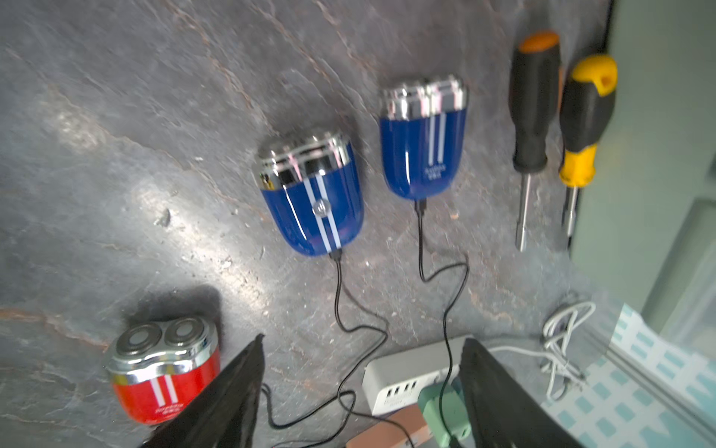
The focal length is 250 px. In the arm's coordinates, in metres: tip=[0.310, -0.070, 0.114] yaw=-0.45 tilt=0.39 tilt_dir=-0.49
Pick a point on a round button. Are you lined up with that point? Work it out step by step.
Round button: at (321, 208)
Going straight down, the gripper lands at: (316, 251)
Offset right in the image ≈ 0.004 m
Offset up in the image ≈ 0.028 m
Image right, in the arm's axes = (cos(yaw), sin(yaw)) = (cos(-0.45), sin(-0.45)) = (0.900, -0.435)
Image up, in the arm's axes = (-sin(yaw), cos(yaw)) = (0.435, 0.900)
Move = offset right × image right + offset up × image up = 0.004 × (0.900, -0.435) + 0.028 × (0.435, 0.900) = (0.016, 0.023) m
New position = tip + move = (0.310, -0.070) + (0.016, 0.023) = (0.326, -0.047) m
Distance to move = √(0.016² + 0.023²) = 0.028 m
Lined up (within 0.02 m)? 0.028 ≥ 0.02, so no
